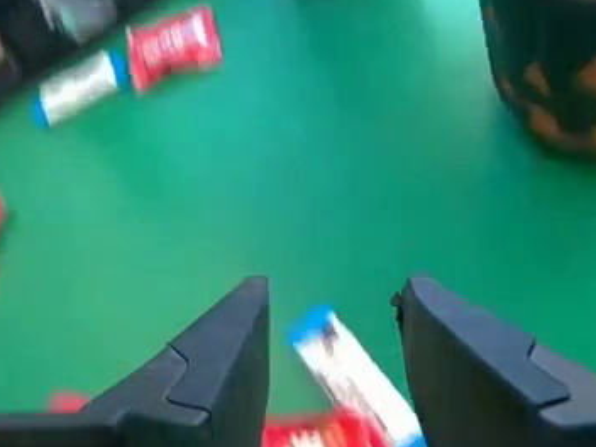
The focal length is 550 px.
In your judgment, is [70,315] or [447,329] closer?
[447,329]

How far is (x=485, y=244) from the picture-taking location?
0.313 metres

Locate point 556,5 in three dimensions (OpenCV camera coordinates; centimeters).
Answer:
(10.6, -9.0, 22.4)

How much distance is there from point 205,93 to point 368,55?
135 mm

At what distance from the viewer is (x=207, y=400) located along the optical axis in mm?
61

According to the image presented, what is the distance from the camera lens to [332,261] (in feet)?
1.098

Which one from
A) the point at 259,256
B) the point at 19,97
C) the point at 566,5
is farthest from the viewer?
the point at 19,97

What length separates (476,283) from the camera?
0.994ft

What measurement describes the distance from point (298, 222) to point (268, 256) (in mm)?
30

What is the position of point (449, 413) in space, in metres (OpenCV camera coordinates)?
(0.022, 0.028, 0.082)

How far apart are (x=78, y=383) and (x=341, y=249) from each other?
182 millimetres

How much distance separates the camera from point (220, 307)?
8.9 centimetres

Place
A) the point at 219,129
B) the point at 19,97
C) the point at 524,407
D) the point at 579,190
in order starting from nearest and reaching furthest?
the point at 524,407 → the point at 579,190 → the point at 219,129 → the point at 19,97

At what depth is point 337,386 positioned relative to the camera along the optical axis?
289mm

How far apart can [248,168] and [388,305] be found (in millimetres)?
147

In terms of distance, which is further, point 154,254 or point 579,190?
point 154,254

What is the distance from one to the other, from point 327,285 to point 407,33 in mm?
215

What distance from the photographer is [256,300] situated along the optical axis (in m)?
0.091

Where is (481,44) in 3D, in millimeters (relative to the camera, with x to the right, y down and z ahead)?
(132, -128, 391)

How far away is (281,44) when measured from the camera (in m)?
0.453

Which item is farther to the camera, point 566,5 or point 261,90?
point 261,90

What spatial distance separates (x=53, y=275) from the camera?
15.41 inches

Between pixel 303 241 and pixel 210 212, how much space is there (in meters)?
0.075
